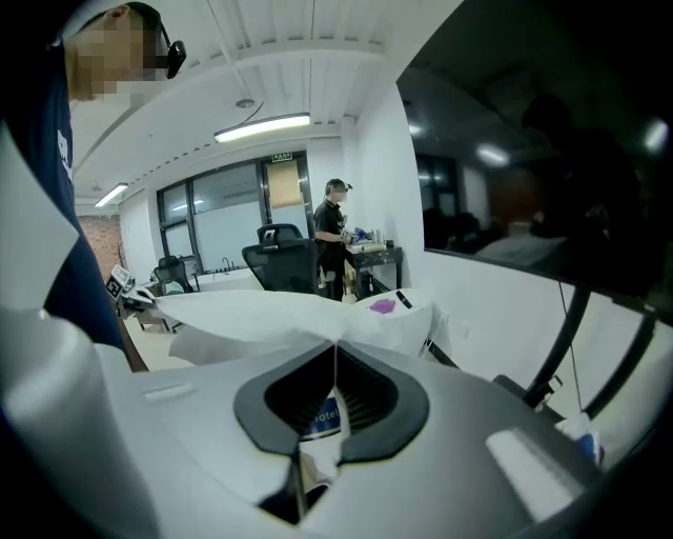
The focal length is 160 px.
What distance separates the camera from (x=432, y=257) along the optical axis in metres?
1.092

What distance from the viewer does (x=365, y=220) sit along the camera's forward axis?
2460 mm

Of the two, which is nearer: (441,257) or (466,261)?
(466,261)

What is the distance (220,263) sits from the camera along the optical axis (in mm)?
2815

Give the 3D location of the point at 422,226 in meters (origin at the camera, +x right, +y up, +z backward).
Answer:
(0.681, 0.290, -1.168)

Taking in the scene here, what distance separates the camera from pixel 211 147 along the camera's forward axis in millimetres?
2015

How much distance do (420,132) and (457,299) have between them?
0.972 meters

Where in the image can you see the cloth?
(274,317)

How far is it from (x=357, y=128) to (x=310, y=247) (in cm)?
239.4

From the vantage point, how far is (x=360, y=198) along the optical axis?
238.8 cm

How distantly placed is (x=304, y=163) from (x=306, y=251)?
2.571 m

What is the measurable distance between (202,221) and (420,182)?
3.766 metres

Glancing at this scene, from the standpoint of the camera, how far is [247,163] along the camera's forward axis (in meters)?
2.548

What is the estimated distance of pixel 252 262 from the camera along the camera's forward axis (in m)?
1.009

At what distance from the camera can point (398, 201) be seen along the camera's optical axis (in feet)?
4.811

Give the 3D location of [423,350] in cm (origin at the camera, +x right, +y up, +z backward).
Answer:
(74.3, -75.6, -117.2)

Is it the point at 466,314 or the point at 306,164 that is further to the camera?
the point at 306,164
